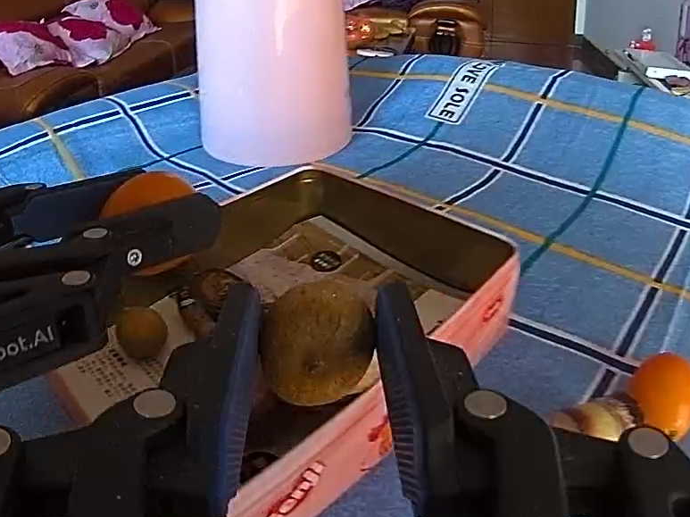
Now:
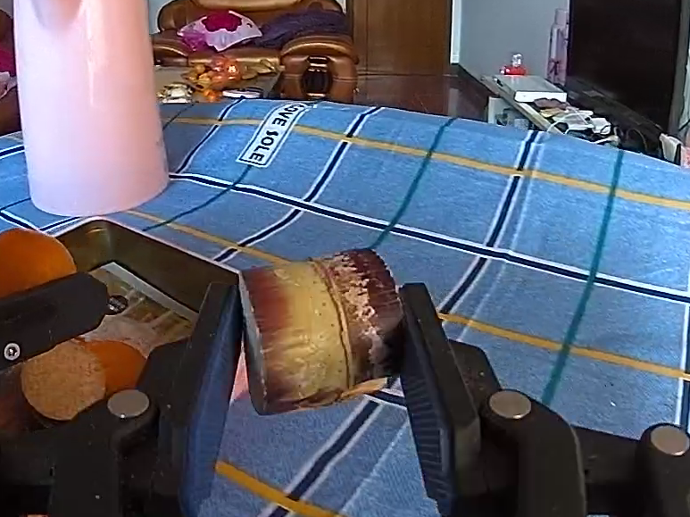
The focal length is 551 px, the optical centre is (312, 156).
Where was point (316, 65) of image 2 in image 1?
[444, 29]
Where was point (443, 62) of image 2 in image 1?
[567, 32]
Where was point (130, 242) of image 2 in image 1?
[348, 194]
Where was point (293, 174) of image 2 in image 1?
[487, 133]
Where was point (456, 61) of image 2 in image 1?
[580, 32]
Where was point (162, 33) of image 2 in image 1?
out of view
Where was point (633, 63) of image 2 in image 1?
out of view
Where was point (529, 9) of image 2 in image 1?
out of view
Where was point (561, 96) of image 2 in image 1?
out of view
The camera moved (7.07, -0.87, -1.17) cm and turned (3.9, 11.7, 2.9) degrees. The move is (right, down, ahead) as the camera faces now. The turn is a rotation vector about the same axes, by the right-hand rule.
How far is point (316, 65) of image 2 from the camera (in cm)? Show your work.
Same point in image 1: (444, 29)
Lens distortion: small
Corrected for the turn = (444, 29) rotated by (-3.9, -11.7, -2.9) degrees = (323, 67)
Parallax in x = 323 - 316 = 7 px, too small to triangulate
Depth by eye ~ 338.7 cm
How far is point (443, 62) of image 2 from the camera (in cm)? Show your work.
Same point in image 1: (567, 32)
Lens distortion: too large to triangulate
Depth by eye ~ 455.4 cm
